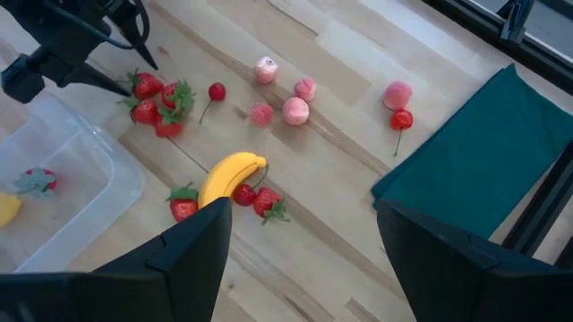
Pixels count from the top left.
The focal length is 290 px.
In the camera's view, which way would the strawberry at <33, 179> need to slide to line up with the flat dark green rectangle: right or left?
Answer:
Right
Suppose the strawberry at <33, 179> stays put and the flat dark green rectangle is blown toward it. Would the flat dark green rectangle drift to the right in the photo?
Answer:
No
